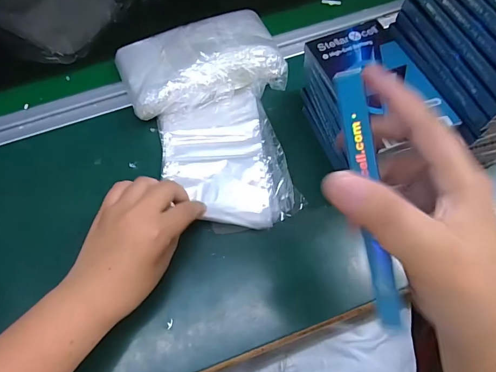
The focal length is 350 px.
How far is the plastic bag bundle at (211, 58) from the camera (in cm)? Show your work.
Edge pixels: (123, 83), (277, 46)
Real size ≈ 18.9 cm
Apparent size = √((277 - 123)² + (83 - 46)²) = 158 px
Distance from the camera = focal length · real size / apparent size = 350 · 18.9 / 158 = 41.9 cm
